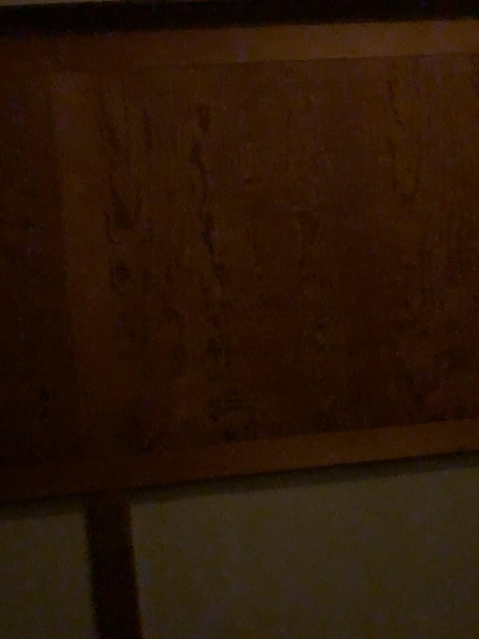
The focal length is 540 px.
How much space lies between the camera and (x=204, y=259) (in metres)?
1.56

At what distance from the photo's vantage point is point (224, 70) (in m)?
1.56

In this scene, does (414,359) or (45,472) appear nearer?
(45,472)

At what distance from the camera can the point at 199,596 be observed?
162 centimetres

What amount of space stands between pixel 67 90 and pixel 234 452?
3.76 ft

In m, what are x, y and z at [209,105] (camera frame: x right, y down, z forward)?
(-0.08, -0.60, 1.56)

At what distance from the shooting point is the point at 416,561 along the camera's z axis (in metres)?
1.69

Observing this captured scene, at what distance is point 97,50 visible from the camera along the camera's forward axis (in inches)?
59.7

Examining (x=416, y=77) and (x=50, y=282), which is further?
(x=416, y=77)

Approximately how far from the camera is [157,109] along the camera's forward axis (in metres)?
1.54

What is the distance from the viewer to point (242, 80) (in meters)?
1.56

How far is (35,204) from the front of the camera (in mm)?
1503

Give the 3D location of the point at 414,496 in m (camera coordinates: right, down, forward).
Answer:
(0.55, 0.58, 1.68)

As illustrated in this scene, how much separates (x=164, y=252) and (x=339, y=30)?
834mm

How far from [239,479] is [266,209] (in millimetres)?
813

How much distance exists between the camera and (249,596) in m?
1.64

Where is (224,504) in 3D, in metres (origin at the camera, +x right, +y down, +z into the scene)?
(-0.04, 0.58, 1.62)

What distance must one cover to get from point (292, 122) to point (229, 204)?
308mm

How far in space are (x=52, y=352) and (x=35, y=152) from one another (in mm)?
562

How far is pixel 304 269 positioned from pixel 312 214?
0.54 ft
